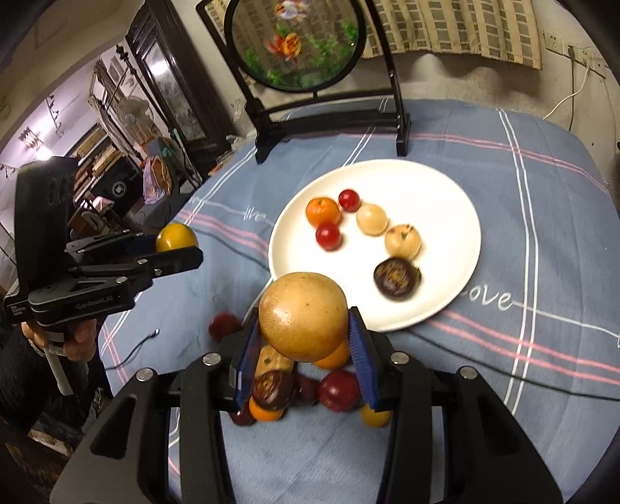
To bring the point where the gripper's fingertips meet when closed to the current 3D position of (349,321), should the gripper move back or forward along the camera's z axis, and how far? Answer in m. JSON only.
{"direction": "back", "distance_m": 0.018}

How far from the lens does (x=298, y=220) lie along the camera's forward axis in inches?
13.23

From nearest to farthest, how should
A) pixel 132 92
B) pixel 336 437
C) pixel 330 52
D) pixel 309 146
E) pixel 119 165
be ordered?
pixel 336 437 < pixel 330 52 < pixel 309 146 < pixel 132 92 < pixel 119 165

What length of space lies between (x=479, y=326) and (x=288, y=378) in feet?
0.609

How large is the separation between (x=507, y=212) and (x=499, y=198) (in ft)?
0.088

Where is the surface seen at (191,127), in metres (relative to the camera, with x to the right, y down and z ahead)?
(-0.868, -0.942, 1.454)

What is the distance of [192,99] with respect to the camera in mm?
1191

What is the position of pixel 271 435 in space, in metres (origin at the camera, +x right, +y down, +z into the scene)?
(-0.036, 0.185, 0.187)

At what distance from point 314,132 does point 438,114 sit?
30.6 cm

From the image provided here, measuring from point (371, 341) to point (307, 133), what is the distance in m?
0.576

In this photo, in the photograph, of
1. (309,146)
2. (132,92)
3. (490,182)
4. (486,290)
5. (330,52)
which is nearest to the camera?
(486,290)

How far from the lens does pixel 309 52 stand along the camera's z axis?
0.337 meters

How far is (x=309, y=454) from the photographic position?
0.540ft

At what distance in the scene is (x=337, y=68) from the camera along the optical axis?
1.148 ft

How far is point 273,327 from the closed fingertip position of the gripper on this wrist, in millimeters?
30

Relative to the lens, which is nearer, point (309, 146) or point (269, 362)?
point (269, 362)

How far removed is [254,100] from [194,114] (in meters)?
1.189

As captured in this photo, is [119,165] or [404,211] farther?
[119,165]

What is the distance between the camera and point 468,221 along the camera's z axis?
0.729 feet

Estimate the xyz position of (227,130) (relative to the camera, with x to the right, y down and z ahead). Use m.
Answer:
(-0.562, -0.861, 1.456)

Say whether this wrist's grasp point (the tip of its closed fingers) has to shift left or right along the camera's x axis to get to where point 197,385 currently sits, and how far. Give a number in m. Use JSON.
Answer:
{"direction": "left", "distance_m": 0.034}

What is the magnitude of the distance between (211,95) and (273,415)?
1.750 m

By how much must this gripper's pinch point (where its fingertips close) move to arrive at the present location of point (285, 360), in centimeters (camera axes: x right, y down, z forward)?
(-2.2, 6.9, 8.8)

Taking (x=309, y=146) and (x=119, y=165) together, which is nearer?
(x=309, y=146)

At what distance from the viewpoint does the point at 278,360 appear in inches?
8.49

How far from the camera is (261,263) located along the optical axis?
33.3 cm

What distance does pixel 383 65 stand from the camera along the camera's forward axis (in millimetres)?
753
